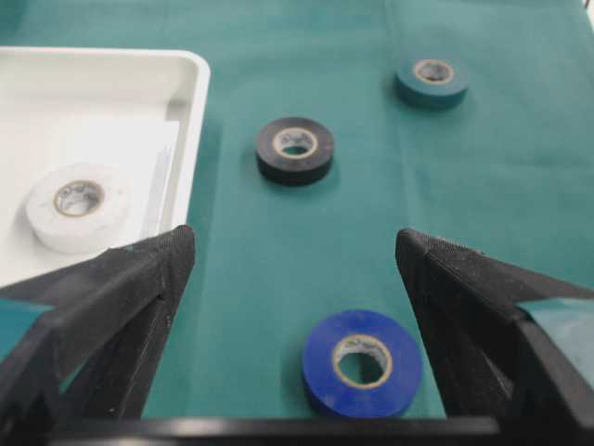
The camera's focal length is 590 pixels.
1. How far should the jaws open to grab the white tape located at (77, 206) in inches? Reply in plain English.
Around 3.0 in, I'd say.
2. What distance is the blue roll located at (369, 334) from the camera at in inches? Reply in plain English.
Close to 15.0 in.
